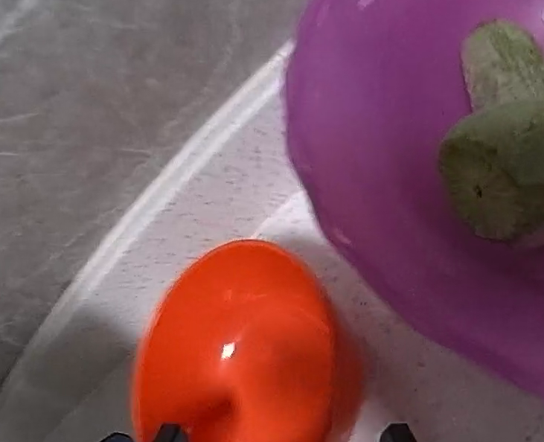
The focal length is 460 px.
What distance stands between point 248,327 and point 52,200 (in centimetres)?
11.3

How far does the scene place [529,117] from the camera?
0.267 ft

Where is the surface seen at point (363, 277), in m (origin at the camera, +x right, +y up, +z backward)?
(0.021, -0.012, -0.101)

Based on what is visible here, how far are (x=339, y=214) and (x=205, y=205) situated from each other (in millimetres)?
118

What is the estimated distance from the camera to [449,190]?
0.10m

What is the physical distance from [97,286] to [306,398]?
13.0 centimetres

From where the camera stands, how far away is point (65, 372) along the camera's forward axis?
0.28 metres

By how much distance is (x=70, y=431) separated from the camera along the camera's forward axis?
29.9 centimetres

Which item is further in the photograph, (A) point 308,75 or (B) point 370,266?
(A) point 308,75

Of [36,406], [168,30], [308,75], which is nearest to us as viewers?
[308,75]

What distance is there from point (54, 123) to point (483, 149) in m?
0.17

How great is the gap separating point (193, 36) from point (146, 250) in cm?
11.0

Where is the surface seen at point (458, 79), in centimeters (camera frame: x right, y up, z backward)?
(7.2, 5.9, -16.5)

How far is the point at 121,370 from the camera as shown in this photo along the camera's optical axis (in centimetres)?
27.8

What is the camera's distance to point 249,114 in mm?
197

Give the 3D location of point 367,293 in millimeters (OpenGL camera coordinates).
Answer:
(40, -30, -186)

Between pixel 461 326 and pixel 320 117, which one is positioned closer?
pixel 461 326

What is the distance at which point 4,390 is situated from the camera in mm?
277

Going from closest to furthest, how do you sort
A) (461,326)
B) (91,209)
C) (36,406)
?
(461,326) < (91,209) < (36,406)

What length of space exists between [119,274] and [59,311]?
2.07 inches

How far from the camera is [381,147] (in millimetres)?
135

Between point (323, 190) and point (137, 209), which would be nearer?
point (323, 190)

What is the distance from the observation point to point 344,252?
0.11 m
